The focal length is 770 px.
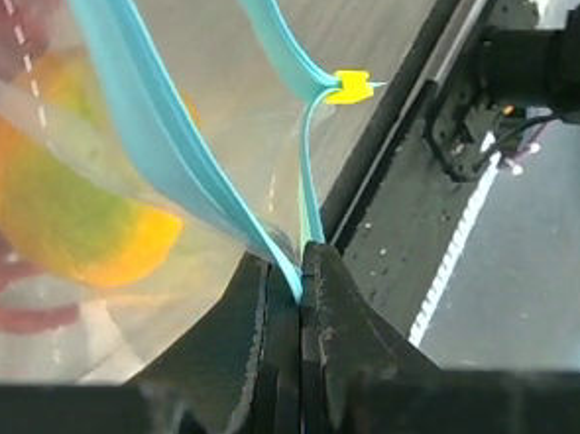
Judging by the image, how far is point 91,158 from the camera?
31.5 centimetres

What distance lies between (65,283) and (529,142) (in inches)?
19.49

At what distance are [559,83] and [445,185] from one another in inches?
4.59

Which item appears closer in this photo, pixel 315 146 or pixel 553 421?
pixel 553 421

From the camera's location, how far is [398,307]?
574 millimetres

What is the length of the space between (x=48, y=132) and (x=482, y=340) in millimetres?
478

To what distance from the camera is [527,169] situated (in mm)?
716

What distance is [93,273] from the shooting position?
334 mm

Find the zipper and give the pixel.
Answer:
[166, 87]

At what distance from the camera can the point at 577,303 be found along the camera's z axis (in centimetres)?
84.6

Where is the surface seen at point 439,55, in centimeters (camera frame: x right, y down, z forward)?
(11.5, -12.4, 58.2)

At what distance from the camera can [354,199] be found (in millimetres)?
534

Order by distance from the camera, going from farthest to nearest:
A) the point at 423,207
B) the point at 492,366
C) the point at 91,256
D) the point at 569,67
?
1. the point at 492,366
2. the point at 423,207
3. the point at 569,67
4. the point at 91,256

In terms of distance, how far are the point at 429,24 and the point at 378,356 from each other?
0.519 m

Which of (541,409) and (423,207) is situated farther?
(423,207)

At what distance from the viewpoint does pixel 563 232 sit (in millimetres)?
796

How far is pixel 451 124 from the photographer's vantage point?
588mm

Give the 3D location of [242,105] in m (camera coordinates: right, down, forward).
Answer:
(-0.024, -0.059, 0.401)
